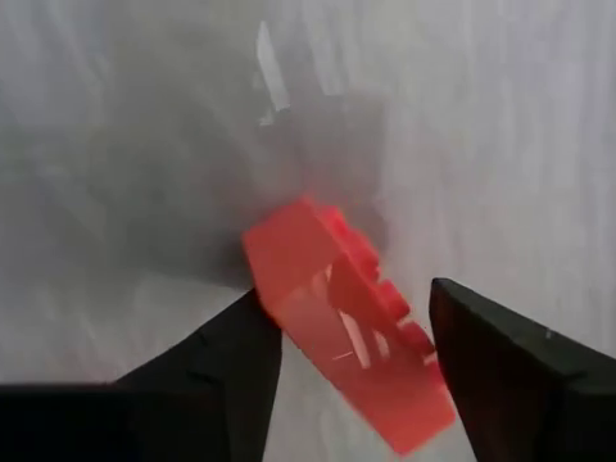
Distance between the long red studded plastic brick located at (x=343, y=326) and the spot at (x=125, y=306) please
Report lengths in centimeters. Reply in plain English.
Roughly 5.7 cm.
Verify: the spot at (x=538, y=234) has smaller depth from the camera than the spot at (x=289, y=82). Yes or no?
No
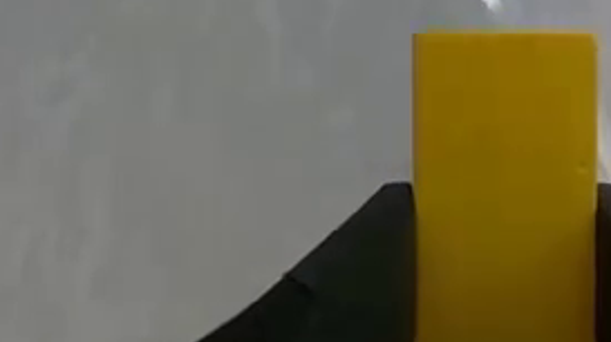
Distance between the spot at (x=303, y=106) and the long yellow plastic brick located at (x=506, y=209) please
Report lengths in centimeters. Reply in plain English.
Roughly 17.3 cm.
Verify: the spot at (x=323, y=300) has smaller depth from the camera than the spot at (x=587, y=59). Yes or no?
Yes
